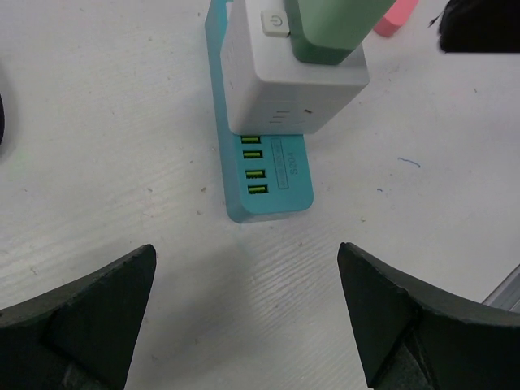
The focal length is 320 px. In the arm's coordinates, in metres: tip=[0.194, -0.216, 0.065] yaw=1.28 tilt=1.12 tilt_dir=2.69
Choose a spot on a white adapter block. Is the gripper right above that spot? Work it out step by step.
White adapter block: at (279, 93)
Spot straight below the gripper: (223, 257)
Offset right in the picture ~ 0.007 m
Offset up in the picture ~ 0.070 m
Picture right, in the arm's axes = (cos(yaw), sin(yaw)) = (cos(1.28), sin(1.28)) = (0.287, 0.958)
Picture up, in the arm's axes = (-sin(yaw), cos(yaw)) = (-0.958, 0.287)
Move = offset right * picture right + offset up * picture up = 0.007 * (0.287, 0.958) + 0.070 * (-0.958, 0.287) = (-0.065, 0.027) m
Goal = tip + move = (0.194, -0.216) + (-0.065, 0.027) = (0.129, -0.189) m
Length of the move = sqrt((-0.065)**2 + 0.027**2) = 0.070 m
Lined up (within 0.02 m)? 0.070 >= 0.02, so no
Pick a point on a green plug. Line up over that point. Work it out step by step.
Green plug: at (329, 28)
Spot straight below the gripper: (223, 257)
Offset right in the picture ~ 0.015 m
Offset up in the picture ~ 0.081 m
Picture right, in the arm's axes = (cos(yaw), sin(yaw)) = (cos(1.28), sin(1.28)) = (0.287, 0.958)
Picture up, in the arm's axes = (-sin(yaw), cos(yaw)) = (-0.958, 0.287)
Move = offset right * picture right + offset up * picture up = 0.015 * (0.287, 0.958) + 0.081 * (-0.958, 0.287) = (-0.073, 0.038) m
Goal = tip + move = (0.194, -0.216) + (-0.073, 0.038) = (0.121, -0.178) m
Length of the move = sqrt((-0.073)**2 + 0.038**2) = 0.082 m
Lined up before moving (within 0.02 m)? 0.082 >= 0.02, so no
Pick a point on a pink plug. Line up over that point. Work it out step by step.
Pink plug: at (398, 15)
Spot straight below the gripper: (223, 257)
Offset right in the picture ~ 0.151 m
Offset up in the picture ~ 0.217 m
Picture right, in the arm's axes = (cos(yaw), sin(yaw)) = (cos(1.28), sin(1.28)) = (0.287, 0.958)
Picture up, in the arm's axes = (-sin(yaw), cos(yaw)) = (-0.958, 0.287)
Move = offset right * picture right + offset up * picture up = 0.151 * (0.287, 0.958) + 0.217 * (-0.958, 0.287) = (-0.165, 0.207) m
Goal = tip + move = (0.194, -0.216) + (-0.165, 0.207) = (0.029, -0.009) m
Length of the move = sqrt((-0.165)**2 + 0.207**2) = 0.265 m
Lined up before moving (within 0.02 m)? 0.265 >= 0.02, so no
